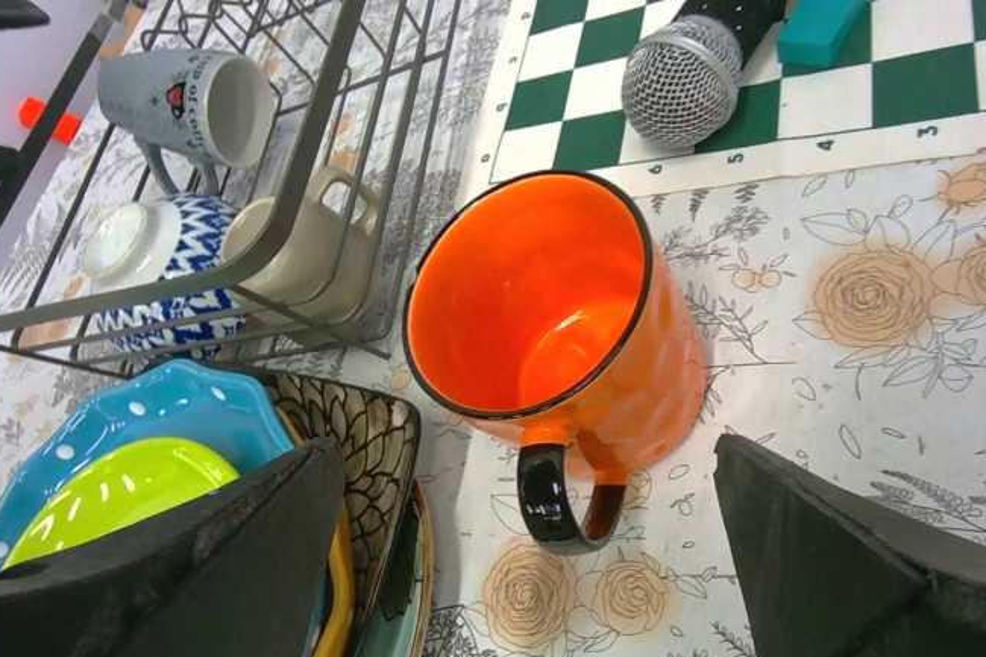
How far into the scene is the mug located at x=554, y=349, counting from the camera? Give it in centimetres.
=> Approximately 29 cm
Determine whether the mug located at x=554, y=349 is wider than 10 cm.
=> No
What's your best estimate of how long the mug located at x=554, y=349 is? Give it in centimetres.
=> Approximately 11 cm
